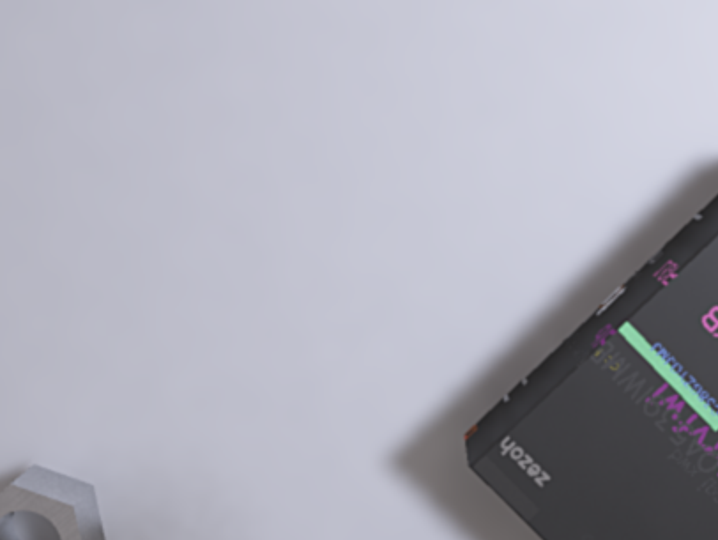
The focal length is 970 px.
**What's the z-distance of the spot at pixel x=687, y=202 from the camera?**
275 mm.

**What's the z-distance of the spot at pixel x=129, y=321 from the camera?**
290 mm.

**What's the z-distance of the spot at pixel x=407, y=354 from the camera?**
286 mm.

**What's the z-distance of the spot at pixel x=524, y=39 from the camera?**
272 mm.

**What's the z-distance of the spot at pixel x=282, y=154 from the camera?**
281 mm.

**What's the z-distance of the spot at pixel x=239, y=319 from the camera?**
288 mm.

